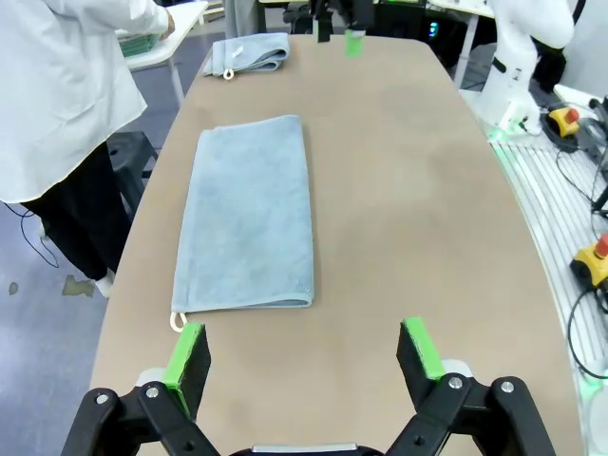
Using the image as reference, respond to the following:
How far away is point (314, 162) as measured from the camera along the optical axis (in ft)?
1.743

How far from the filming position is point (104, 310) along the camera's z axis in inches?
52.14

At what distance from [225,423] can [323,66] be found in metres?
0.723

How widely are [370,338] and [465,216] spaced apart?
238 millimetres

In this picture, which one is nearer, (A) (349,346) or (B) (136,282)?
(A) (349,346)

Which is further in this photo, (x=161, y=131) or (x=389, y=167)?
(x=161, y=131)

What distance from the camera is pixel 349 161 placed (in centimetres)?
53.1

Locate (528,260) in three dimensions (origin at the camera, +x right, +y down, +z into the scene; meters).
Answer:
(0.323, 0.039, 0.420)

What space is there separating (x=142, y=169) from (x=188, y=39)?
93.21 inches

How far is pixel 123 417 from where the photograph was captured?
84mm

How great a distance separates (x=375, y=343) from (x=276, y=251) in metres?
0.167

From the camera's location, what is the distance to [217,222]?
0.463 metres

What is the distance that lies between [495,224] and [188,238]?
0.440 meters

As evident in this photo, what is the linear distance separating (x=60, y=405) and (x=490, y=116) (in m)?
1.859

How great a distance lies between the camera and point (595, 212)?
0.650m

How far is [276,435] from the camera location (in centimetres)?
30.6

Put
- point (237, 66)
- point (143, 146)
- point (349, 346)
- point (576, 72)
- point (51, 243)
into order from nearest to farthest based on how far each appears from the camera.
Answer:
point (349, 346) < point (237, 66) < point (143, 146) < point (51, 243) < point (576, 72)

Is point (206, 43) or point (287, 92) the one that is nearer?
point (287, 92)

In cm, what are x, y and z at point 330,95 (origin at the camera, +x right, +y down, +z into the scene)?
(5.4, -27.5, 64.7)

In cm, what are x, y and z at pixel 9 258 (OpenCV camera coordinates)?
(-169.7, 14.6, 146.9)

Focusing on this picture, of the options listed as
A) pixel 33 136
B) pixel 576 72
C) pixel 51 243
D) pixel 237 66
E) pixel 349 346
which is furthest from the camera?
pixel 576 72

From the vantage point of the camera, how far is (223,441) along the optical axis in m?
0.301

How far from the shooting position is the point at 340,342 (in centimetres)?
36.5
